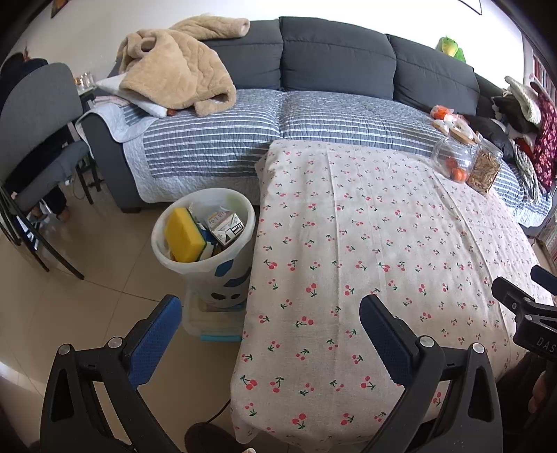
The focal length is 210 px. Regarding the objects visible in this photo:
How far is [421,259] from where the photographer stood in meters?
0.268

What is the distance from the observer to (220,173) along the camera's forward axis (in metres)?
0.628

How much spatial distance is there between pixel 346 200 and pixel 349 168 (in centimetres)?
12.0

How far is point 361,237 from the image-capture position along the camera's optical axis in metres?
0.301

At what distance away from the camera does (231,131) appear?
0.542m

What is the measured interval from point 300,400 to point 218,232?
256 millimetres

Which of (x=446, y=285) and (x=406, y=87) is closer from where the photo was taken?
(x=446, y=285)

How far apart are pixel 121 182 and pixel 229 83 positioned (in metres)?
0.573

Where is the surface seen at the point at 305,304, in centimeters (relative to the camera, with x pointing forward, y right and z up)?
(23.5, 3.7, -7.9)

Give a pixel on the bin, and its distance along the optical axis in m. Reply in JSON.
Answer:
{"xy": [240, 206], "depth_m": 0.387}

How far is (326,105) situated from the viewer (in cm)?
62.3

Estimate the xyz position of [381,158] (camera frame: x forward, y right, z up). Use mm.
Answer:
(467, 275, 194)

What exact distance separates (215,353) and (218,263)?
0.329 metres

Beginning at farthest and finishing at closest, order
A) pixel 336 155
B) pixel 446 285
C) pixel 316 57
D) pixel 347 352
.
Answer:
1. pixel 316 57
2. pixel 336 155
3. pixel 446 285
4. pixel 347 352

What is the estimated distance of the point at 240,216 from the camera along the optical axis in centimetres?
39.2

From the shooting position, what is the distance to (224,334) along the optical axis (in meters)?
0.393

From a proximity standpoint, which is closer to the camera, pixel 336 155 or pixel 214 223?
pixel 214 223

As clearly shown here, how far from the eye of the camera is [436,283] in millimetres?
236
